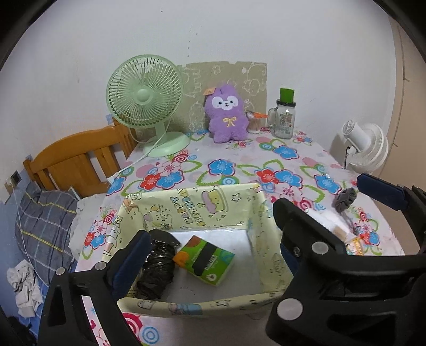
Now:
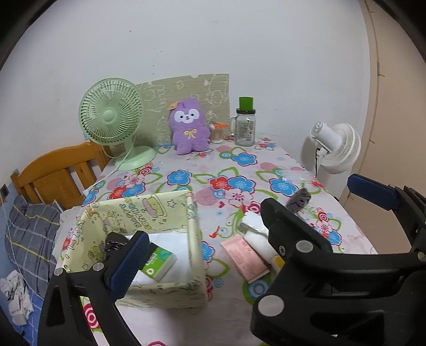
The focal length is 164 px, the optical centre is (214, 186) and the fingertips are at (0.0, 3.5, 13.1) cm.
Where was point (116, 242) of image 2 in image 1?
[161, 241]
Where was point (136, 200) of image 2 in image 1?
[194, 192]
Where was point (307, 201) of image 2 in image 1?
[353, 201]
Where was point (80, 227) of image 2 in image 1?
[117, 225]
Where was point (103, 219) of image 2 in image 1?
[144, 213]
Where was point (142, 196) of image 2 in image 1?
[201, 188]
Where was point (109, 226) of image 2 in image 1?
[150, 222]
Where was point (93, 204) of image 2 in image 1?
[132, 196]
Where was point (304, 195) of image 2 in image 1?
[352, 195]
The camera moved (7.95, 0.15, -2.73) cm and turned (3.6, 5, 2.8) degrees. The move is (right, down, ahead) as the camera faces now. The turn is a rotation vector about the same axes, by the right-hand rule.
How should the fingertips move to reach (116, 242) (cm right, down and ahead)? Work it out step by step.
Match in image 1: (161, 241)
Lens distortion: too large to triangulate
Depth ~ 23.6 cm
Right of the camera ~ -17.1 cm
Down from the camera ~ 9.7 cm
Offset = (right, down, depth) - fingertips = (-17.1, 9.7, 23.6) - (0.0, 3.5, 13.1) = (-17.1, 6.2, 10.5) cm
Between the fingers? no
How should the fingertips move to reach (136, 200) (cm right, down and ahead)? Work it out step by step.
Match in image 1: (194, 192)
Lens distortion: too large to triangulate
Depth ~ 24.2 cm
Right of the camera ~ -12.4 cm
Down from the camera ~ 2.2 cm
Offset = (right, down, depth) - fingertips = (-12.4, 2.2, 24.2) - (0.0, 3.5, 13.1) = (-12.4, -1.3, 11.1) cm
Between the fingers? no
